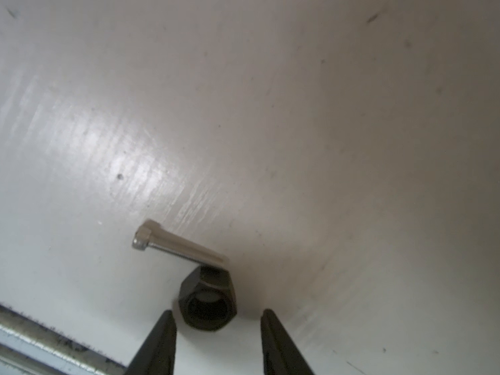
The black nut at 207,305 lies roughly 0.9 centimeters from the fingertips.
